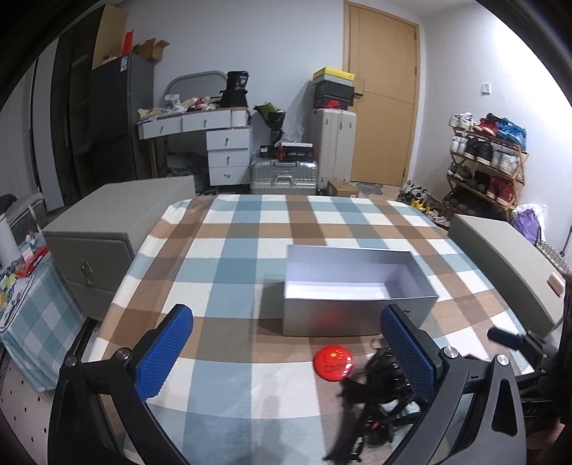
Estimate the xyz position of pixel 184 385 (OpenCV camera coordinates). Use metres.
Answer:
(-0.105, 0.143, 0.174)

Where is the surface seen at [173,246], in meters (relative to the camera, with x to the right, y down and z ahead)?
(-0.215, 0.003, 0.381)

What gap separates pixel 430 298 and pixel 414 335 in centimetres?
17.7

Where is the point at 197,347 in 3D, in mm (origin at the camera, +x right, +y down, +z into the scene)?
(-102, 116, 216)

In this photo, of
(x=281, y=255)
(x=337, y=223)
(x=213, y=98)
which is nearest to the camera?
(x=281, y=255)

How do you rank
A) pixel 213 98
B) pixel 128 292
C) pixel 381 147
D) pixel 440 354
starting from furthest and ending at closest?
1. pixel 381 147
2. pixel 213 98
3. pixel 128 292
4. pixel 440 354

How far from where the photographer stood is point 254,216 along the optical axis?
0.495m

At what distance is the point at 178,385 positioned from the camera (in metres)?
0.172

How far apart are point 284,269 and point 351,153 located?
156.7 centimetres

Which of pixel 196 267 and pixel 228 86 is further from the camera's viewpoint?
pixel 228 86

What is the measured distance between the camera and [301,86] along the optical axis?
167.8 centimetres

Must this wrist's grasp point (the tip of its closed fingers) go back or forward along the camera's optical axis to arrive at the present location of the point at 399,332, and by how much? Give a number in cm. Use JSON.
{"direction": "back", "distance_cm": 4.7}

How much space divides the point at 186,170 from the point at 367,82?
1.965 metres

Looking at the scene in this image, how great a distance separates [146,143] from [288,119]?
1358mm

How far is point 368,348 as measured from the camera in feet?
0.736

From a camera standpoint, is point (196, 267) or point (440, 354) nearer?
point (440, 354)

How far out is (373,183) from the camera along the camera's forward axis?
2297 millimetres

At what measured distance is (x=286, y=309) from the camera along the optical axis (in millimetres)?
213

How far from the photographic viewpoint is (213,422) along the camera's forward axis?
145 mm

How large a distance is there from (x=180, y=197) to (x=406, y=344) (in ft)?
1.990

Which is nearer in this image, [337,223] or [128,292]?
[128,292]

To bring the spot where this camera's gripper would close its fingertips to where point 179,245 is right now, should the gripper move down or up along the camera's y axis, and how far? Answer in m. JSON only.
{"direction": "up", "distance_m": 0.033}

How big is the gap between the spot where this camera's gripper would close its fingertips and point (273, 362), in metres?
0.121

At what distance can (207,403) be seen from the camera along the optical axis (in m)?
0.162

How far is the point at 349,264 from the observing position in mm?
298

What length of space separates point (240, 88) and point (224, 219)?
1454mm

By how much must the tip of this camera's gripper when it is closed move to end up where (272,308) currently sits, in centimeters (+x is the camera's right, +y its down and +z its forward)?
(-1.7, 4.7, 14.4)
